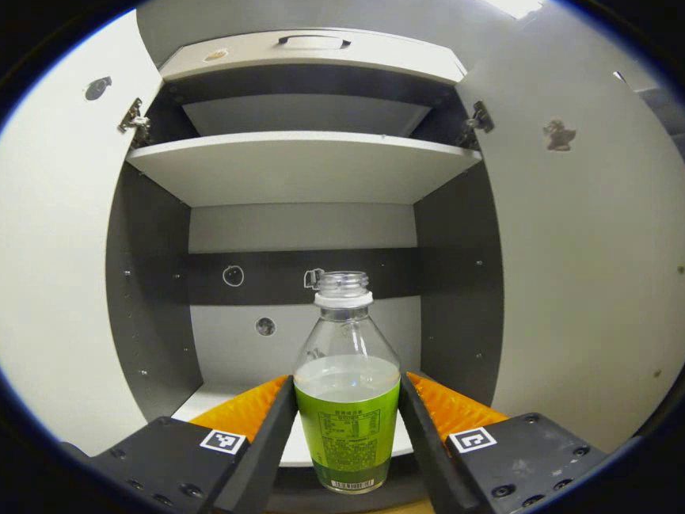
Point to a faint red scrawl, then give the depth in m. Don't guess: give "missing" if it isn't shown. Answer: missing
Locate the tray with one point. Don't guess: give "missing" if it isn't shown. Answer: missing
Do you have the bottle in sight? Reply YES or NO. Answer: YES
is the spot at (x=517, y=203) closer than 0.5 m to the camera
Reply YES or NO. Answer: YES
